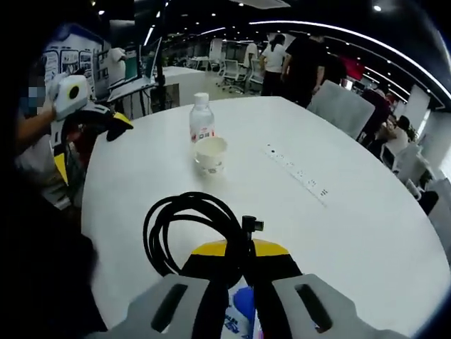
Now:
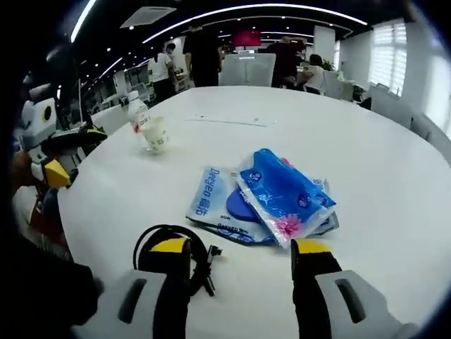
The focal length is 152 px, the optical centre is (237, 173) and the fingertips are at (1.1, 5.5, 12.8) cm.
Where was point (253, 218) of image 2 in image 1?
[249, 314]
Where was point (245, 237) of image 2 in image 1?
[232, 325]
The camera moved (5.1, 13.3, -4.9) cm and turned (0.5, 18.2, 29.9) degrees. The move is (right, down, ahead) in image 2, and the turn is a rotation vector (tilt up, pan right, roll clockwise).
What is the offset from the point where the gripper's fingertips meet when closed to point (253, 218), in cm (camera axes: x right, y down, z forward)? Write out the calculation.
In image 1: (249, 314)
Lens distortion: too large to triangulate
Estimated depth ≈ 20.8 cm
Right of the camera ≈ 2.3 cm
Down from the camera ≈ 6.3 cm
From the fingertips = (right, down, depth) − fingertips = (2.3, 6.3, 20.8) − (1.1, 5.5, 12.8) = (1.2, 0.8, 8.0) cm
Between the fingers? no
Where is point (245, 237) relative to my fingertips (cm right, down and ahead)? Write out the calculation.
In image 1: (232, 325)
Lens distortion: too large to triangulate
Estimated depth ≈ 19.4 cm
Right of the camera ≈ 1.1 cm
Down from the camera ≈ 8.7 cm
From the fingertips = (right, down, depth) − fingertips = (1.1, 8.7, 19.4) − (1.1, 5.5, 12.8) = (0.0, 3.2, 6.6) cm
Between the fingers? no
